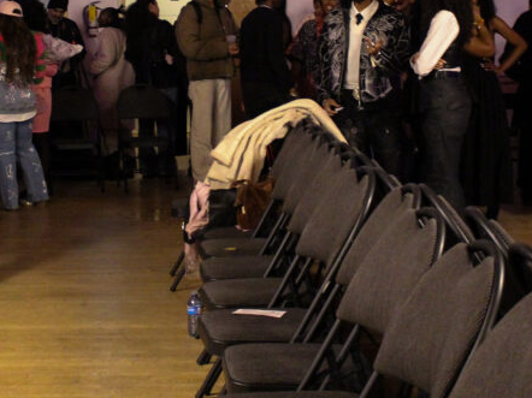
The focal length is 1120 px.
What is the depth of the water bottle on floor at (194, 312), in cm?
429.3
